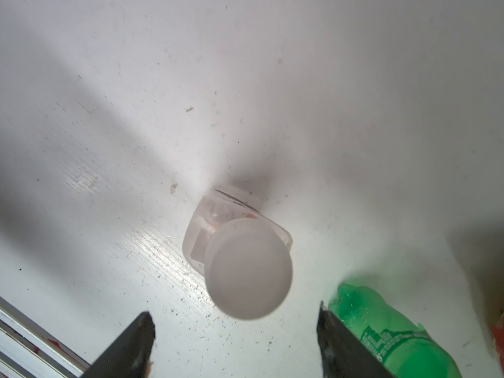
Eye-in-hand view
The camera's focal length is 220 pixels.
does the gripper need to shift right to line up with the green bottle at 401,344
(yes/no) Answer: yes
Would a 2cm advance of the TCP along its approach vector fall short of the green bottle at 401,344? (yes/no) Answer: yes
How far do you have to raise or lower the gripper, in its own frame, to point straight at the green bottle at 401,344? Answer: 9.4cm down
